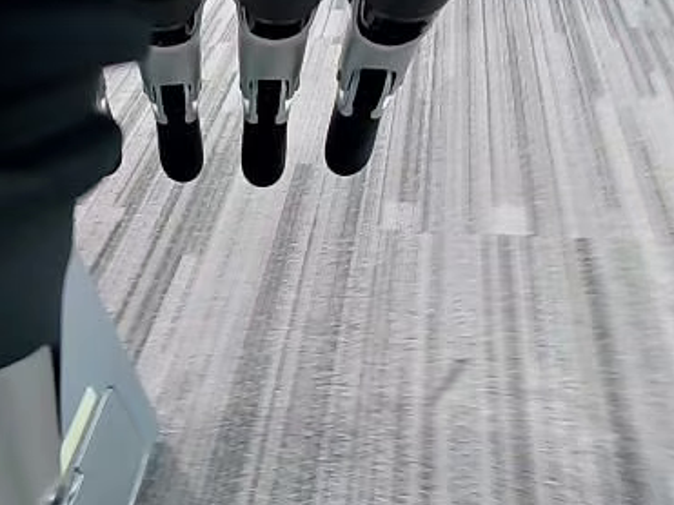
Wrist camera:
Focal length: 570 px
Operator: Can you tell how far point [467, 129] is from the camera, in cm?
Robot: 88.6 centimeters
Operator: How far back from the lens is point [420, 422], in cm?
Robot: 49.7 centimeters
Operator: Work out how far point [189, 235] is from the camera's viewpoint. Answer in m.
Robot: 0.736 meters
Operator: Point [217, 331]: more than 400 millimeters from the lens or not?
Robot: yes
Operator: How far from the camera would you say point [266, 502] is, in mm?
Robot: 437 millimeters
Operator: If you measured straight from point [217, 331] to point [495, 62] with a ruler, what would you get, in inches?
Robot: 25.9 inches
